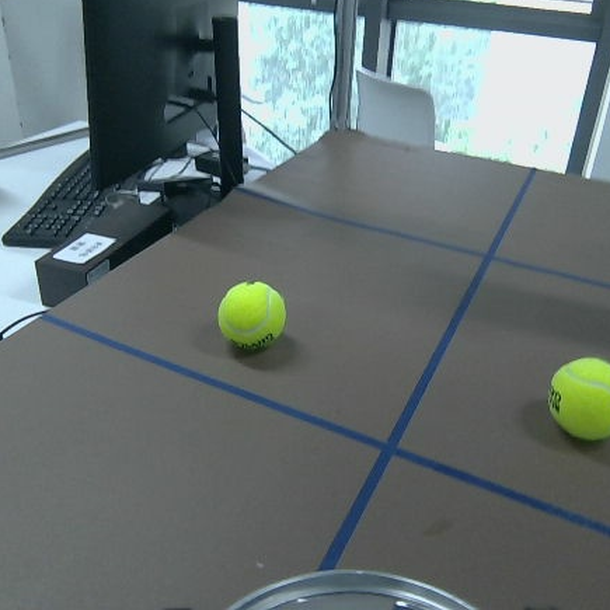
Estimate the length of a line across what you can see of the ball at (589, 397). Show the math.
True size ≈ 7.6 cm
Edges: (589, 358), (589, 439)
Apparent size = 439 - 358 = 81 px
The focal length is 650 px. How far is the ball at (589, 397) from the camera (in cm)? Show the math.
Depth = focal length * true size / apparent size = 650 * 7.6 / 81 = 61.0 cm
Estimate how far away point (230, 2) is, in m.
1.142
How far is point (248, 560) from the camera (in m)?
0.474
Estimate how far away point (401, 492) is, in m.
0.547
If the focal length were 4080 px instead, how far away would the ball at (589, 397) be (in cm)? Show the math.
Depth = focal length * true size / apparent size = 4080 * 7.6 / 81 = 382.8 cm
